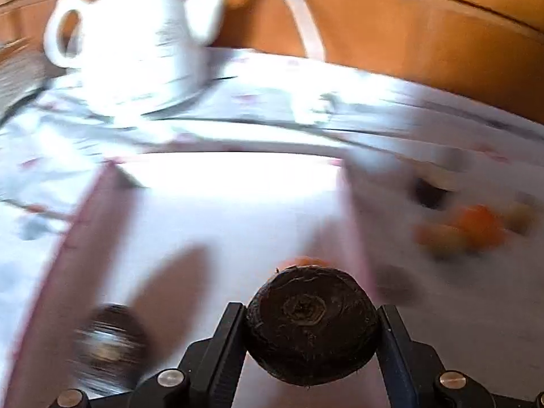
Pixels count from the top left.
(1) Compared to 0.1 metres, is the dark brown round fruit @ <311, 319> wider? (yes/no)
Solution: No
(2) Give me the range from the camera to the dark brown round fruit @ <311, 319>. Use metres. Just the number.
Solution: 0.105
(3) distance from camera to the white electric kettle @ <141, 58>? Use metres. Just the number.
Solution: 0.303
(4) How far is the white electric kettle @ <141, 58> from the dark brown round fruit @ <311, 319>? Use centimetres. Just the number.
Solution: 33.0
